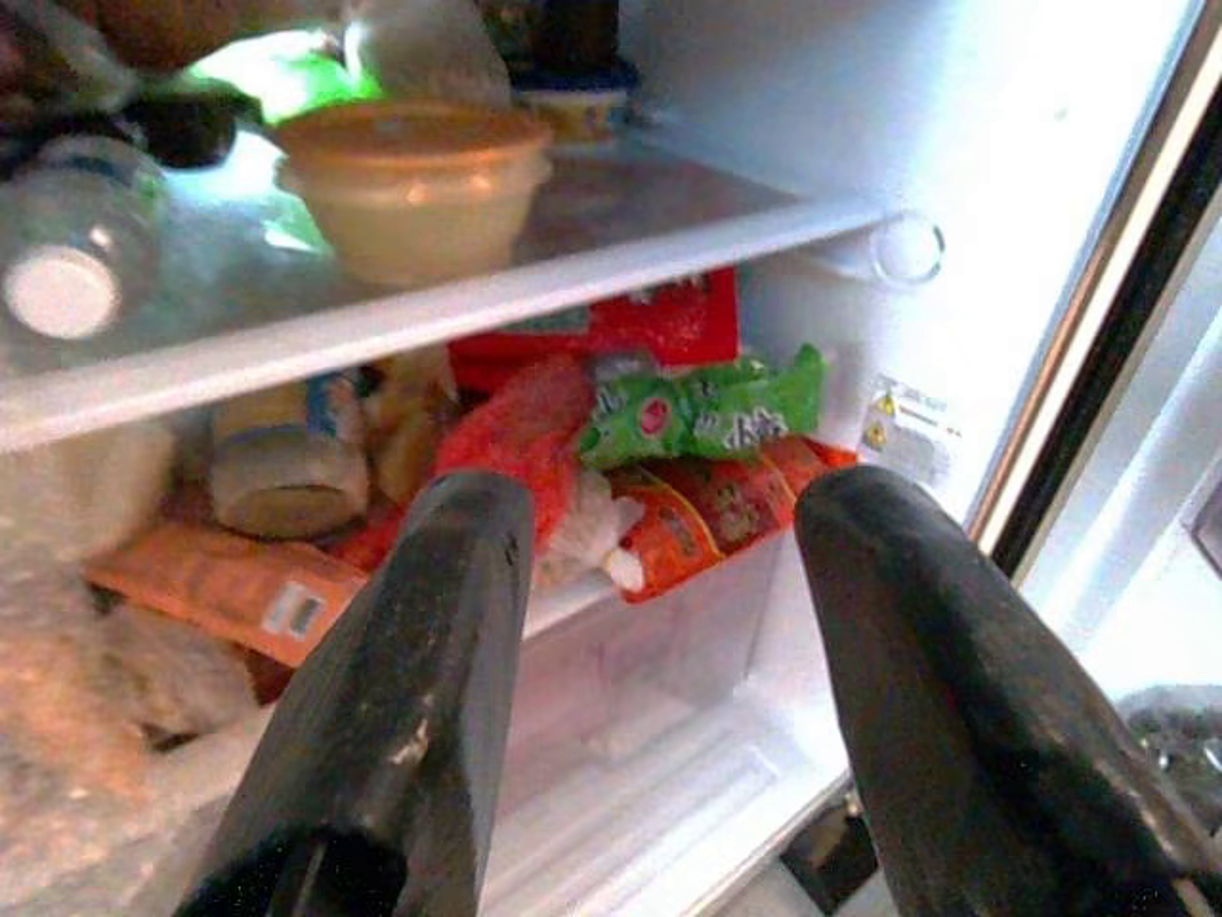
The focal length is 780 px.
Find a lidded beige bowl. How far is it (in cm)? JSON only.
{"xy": [413, 182], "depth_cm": 30.9}
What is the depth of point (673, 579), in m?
0.484
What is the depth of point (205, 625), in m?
0.379
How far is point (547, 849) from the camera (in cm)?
61.3
